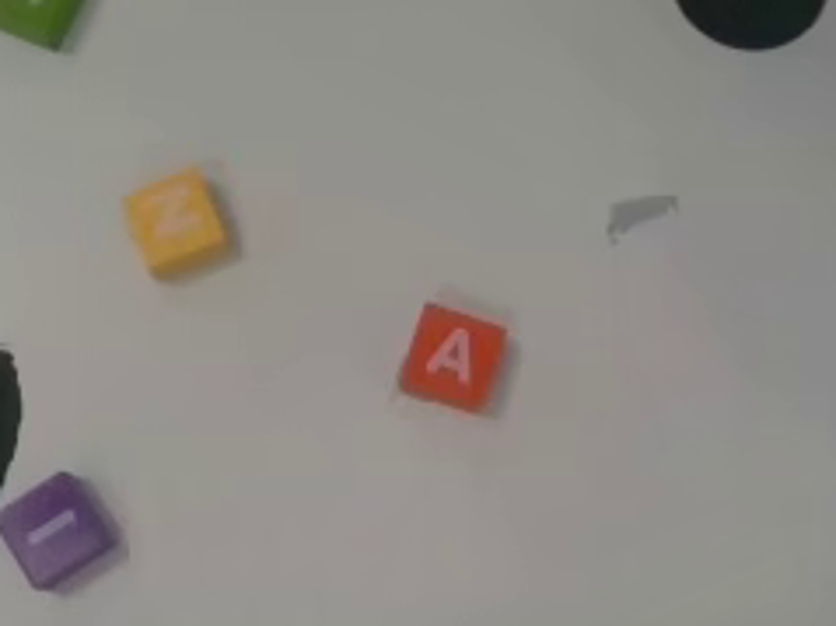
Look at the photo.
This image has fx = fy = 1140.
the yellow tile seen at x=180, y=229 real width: 29 millimetres
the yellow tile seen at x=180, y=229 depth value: 394 millimetres
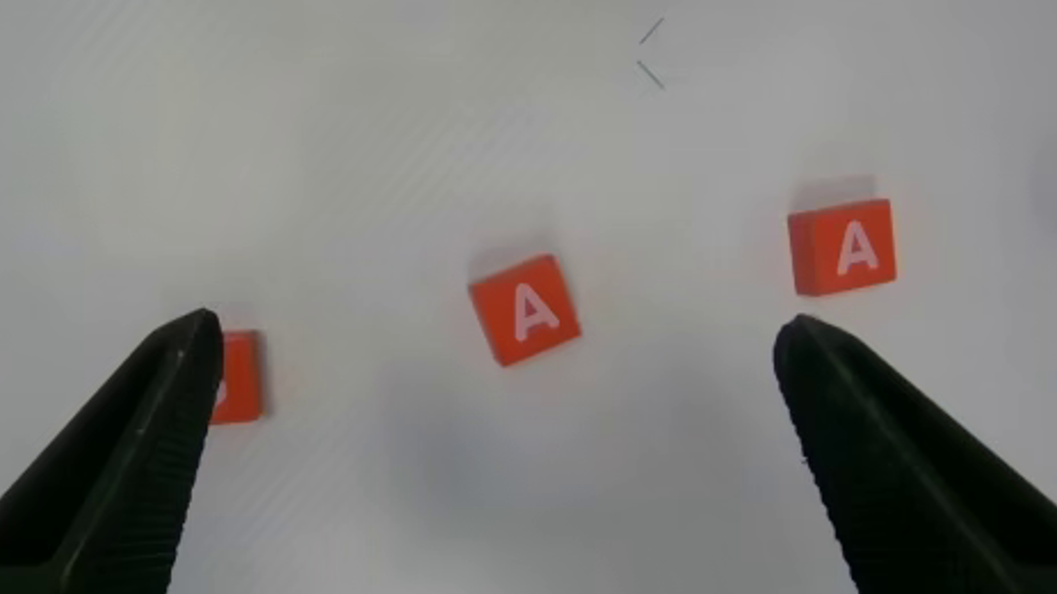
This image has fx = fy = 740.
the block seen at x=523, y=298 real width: 31 millimetres
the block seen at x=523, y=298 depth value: 247 millimetres
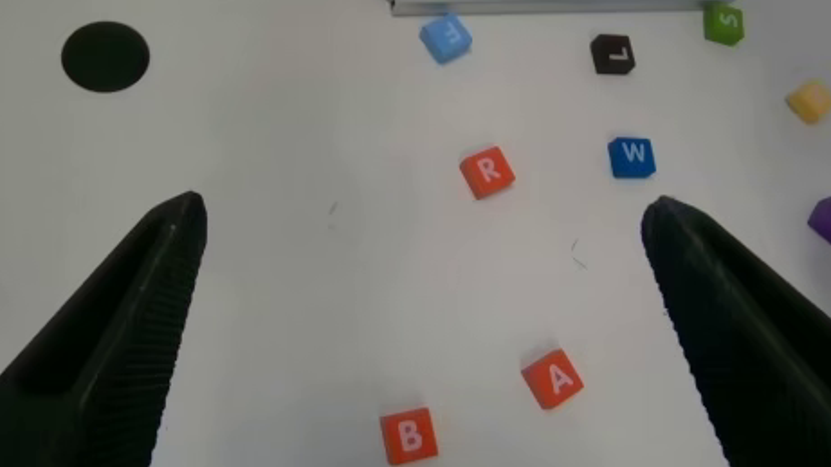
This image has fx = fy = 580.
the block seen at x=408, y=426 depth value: 361 millimetres
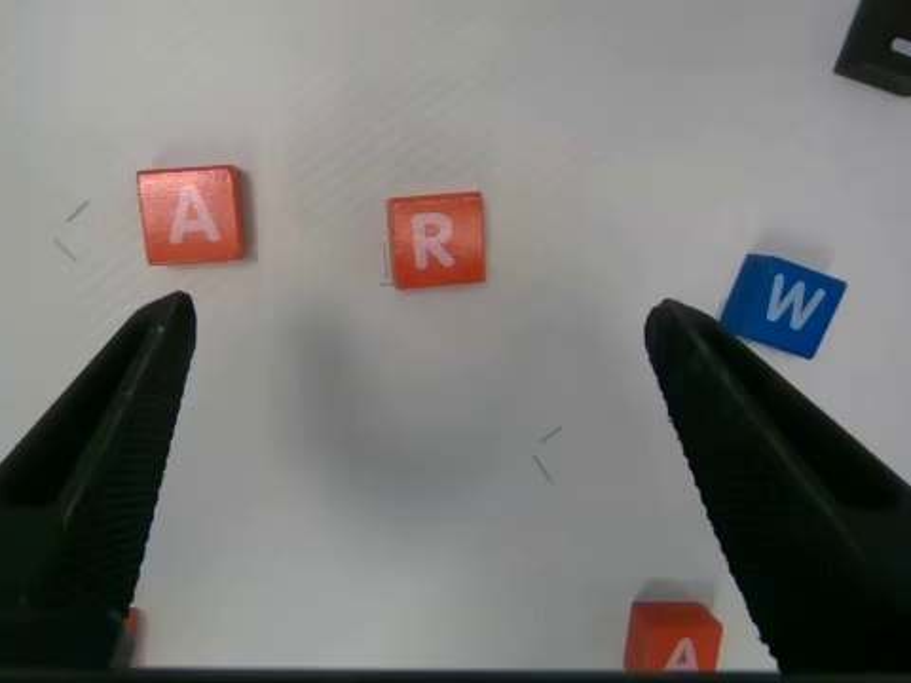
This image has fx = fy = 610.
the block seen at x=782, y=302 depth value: 209 millimetres
